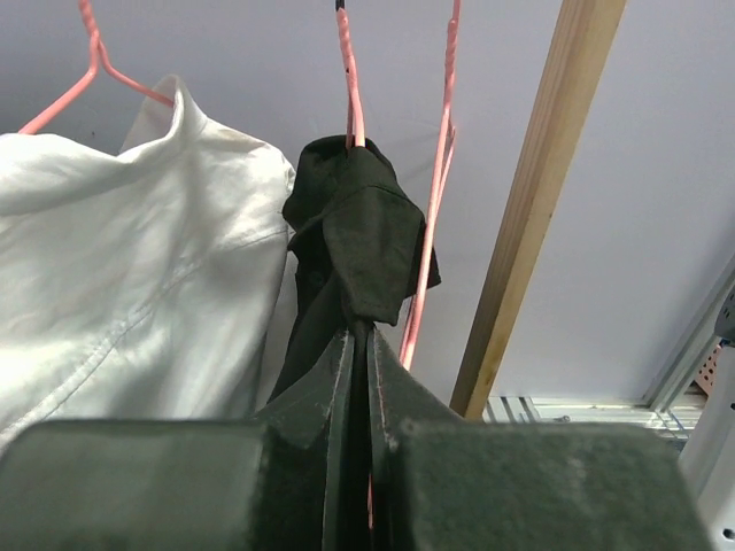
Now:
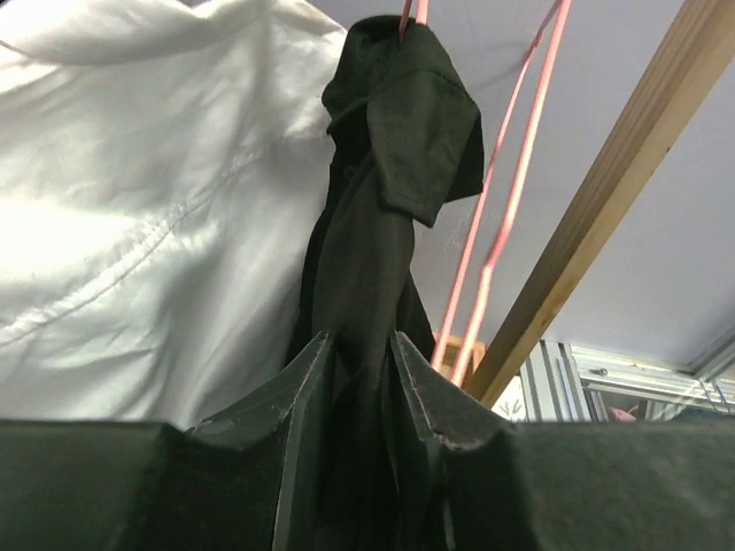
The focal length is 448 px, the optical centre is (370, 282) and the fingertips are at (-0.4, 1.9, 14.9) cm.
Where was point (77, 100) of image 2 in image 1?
[15, 244]
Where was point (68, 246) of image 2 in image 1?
[8, 377]
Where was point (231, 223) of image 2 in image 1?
[176, 330]
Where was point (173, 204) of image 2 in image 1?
[115, 322]
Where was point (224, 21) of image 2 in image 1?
[148, 160]
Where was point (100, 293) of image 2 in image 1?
[42, 419]
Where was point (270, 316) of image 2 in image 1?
[219, 414]
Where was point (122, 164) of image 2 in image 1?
[60, 293]
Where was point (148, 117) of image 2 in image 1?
[84, 248]
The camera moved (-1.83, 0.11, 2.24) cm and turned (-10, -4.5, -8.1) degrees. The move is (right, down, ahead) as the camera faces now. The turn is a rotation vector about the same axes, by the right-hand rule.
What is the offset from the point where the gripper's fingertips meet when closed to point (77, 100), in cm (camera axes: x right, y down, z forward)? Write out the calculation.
Same point in image 1: (15, 244)
Lens distortion: small, but the shift is too small to rely on once the turn is undone
Depth by eye ≈ 18.6 cm
Right of the camera ≈ -12.4 cm
Down from the camera ≈ -7.7 cm
Offset = (right, down, depth) − fingertips = (-12.4, -7.7, 18.6) − (-0.4, 1.9, 14.9) = (-12.0, -9.6, 3.7) cm
Would the fingertips close on that exact spot? no
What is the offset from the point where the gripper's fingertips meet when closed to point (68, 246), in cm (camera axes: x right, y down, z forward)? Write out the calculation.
Same point in image 1: (8, 377)
Lens distortion: small
Corrected for the turn = (8, 377) rotated by (10, 4.5, 8.1) degrees = (63, 249)
Disparity in x = 63 − 68 = -5 px, too small to triangulate
Depth by eye ≈ 20.4 cm
Right of the camera ≈ -14.0 cm
Down from the camera ≈ -1.7 cm
Offset = (right, down, depth) − fingertips = (-14.0, -1.7, 20.4) − (-0.4, 1.9, 14.9) = (-13.6, -3.6, 5.5) cm
Would the fingertips close on that exact spot? no
